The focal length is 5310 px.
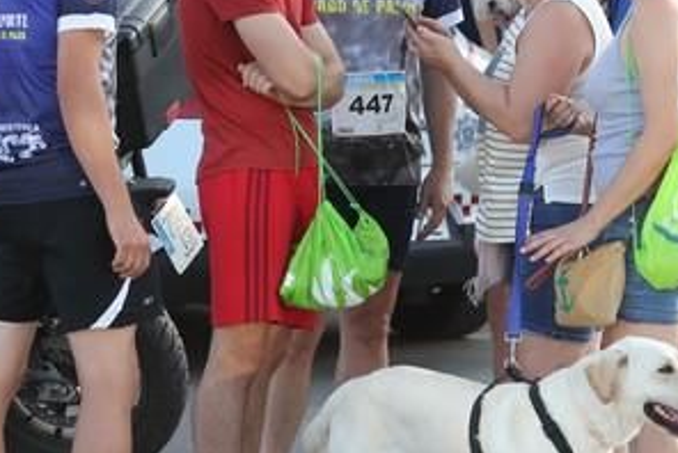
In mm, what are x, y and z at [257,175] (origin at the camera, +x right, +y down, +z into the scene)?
(-205, -130, 13400)

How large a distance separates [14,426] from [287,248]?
9.74ft

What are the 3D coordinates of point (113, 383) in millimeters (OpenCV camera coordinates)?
(-534, 371, 12569)

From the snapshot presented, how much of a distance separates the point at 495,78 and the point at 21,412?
8.91 ft

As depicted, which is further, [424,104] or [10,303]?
[424,104]

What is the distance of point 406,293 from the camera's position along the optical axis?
21.8m

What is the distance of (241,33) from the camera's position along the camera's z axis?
13064 millimetres

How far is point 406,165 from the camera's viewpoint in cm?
1462

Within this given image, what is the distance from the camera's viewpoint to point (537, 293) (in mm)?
13443

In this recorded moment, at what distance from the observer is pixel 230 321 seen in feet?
44.5

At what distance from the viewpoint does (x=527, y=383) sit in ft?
41.9

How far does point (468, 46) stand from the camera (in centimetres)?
1619

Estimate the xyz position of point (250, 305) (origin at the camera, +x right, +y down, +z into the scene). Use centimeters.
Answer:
(-22, 20, 1350)

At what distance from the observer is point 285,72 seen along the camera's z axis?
13.0m

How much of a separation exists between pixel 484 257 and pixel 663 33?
7.56 ft

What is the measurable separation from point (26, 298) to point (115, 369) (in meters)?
0.35

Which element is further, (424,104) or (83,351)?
(424,104)

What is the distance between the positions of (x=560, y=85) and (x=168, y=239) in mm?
1055

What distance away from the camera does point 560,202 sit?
13.4m

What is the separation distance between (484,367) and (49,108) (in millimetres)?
9208
